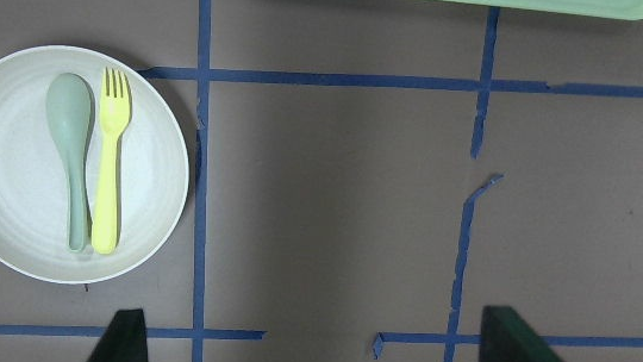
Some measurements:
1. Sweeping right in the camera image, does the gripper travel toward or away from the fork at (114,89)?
Away from.
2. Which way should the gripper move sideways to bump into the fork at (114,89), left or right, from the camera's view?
Left.
